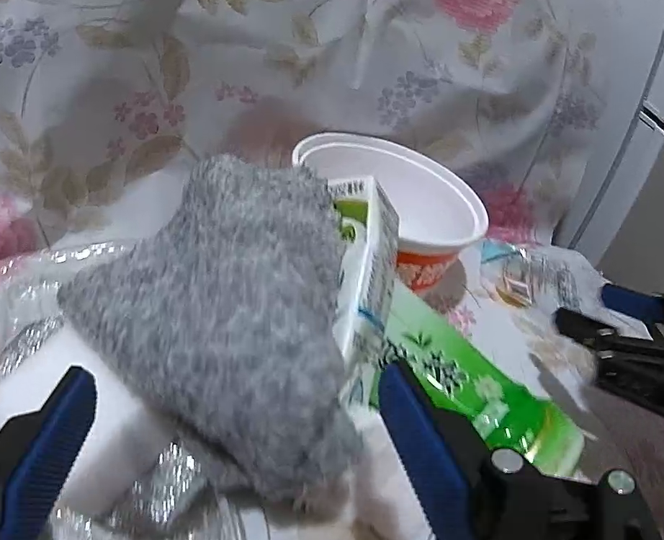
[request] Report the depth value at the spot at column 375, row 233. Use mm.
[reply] 200 millimetres
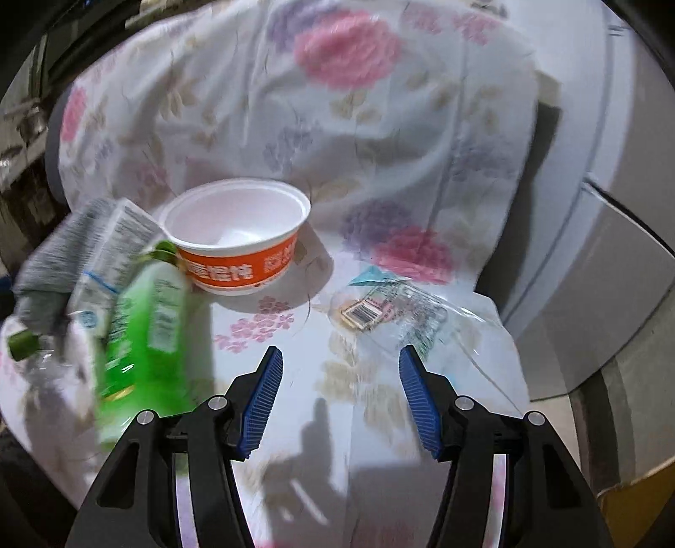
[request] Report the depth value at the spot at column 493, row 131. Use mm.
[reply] 193 millimetres
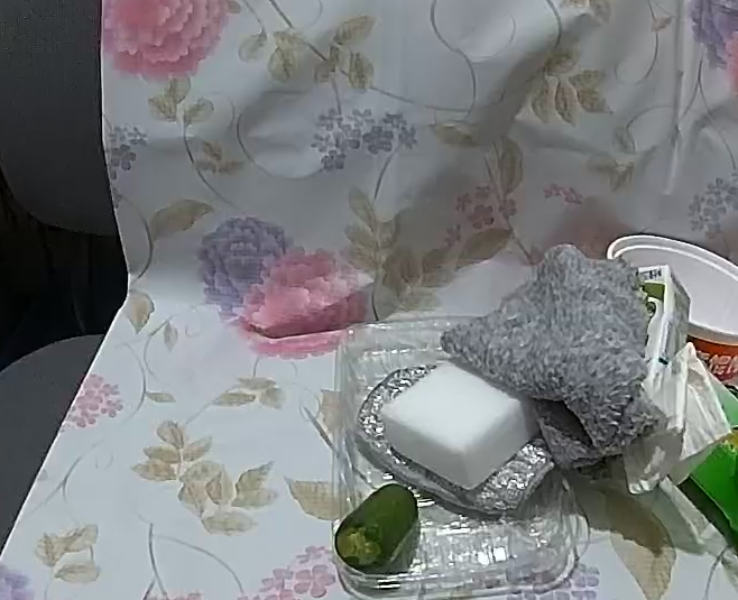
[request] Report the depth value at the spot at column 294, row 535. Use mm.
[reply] 377 millimetres
